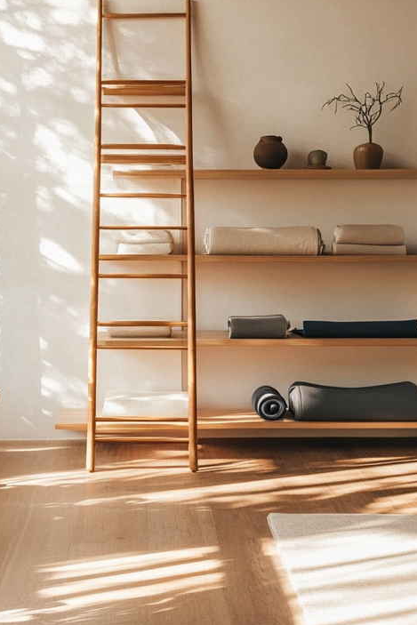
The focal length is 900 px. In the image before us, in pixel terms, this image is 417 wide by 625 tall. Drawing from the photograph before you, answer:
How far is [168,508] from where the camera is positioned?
13.4ft

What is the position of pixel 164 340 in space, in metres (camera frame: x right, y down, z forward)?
(-0.24, 0.16, 4.99)

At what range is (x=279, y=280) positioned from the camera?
18.1 feet

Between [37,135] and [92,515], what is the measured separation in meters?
2.47

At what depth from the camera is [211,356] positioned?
18.0 ft

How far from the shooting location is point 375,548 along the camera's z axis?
11.7ft

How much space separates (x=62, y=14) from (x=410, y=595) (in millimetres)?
3871

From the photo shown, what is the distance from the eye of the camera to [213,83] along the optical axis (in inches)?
214

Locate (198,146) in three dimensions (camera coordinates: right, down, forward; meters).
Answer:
(-0.06, -1.01, 5.43)

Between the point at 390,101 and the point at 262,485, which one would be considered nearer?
the point at 262,485

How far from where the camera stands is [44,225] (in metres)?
5.38

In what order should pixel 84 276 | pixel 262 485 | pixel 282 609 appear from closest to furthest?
pixel 282 609
pixel 262 485
pixel 84 276

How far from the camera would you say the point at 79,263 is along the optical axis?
213 inches

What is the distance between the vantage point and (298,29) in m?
5.46

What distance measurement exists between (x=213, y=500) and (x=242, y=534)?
521 millimetres

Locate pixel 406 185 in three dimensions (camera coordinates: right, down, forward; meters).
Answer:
(1.20, -0.77, 5.56)

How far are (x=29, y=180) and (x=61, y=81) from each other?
24.9 inches

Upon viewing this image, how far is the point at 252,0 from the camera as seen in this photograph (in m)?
5.42

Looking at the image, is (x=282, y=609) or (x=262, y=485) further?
(x=262, y=485)

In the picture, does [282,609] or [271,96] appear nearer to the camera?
[282,609]

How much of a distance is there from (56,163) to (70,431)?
1621 millimetres

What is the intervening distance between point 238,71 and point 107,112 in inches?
32.7

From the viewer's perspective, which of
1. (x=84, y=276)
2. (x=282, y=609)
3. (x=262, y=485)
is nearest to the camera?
(x=282, y=609)
